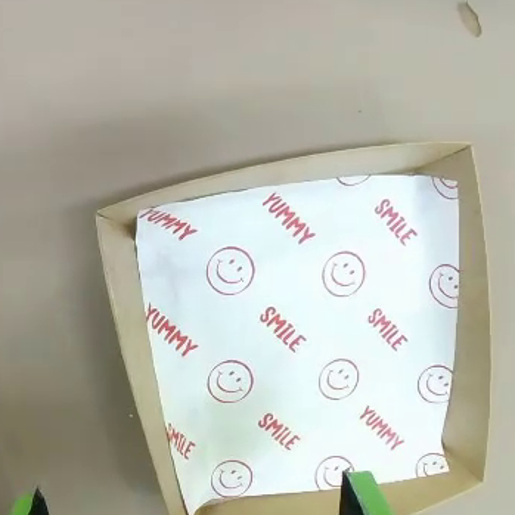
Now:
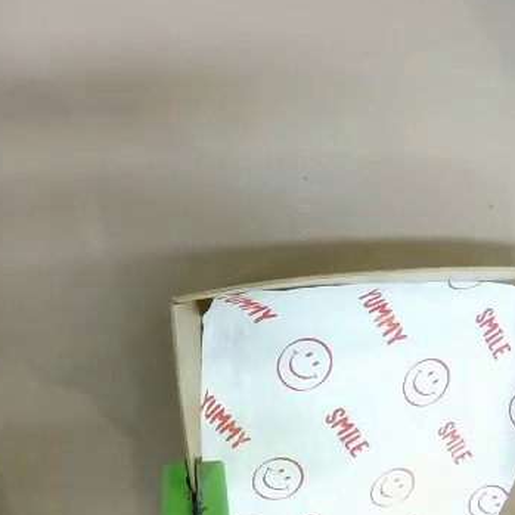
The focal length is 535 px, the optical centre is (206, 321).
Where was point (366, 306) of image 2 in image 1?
[271, 211]
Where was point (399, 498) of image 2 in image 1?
[348, 389]
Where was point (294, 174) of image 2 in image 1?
[188, 114]
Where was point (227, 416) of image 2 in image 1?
[173, 327]
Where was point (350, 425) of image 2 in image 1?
[283, 322]
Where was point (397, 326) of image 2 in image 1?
[304, 226]
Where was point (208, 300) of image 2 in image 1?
[134, 220]
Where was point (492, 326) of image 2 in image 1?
[392, 216]
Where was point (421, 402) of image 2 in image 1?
[343, 292]
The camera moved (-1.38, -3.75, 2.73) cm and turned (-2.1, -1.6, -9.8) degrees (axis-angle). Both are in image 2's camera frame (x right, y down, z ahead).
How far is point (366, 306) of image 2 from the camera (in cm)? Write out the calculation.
In image 1: (271, 211)
Lens distortion: too large to triangulate
Estimated depth ~ 16.3 cm
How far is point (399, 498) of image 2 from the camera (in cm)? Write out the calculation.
In image 1: (348, 389)
Lens distortion: too large to triangulate
Estimated depth ~ 19.0 cm
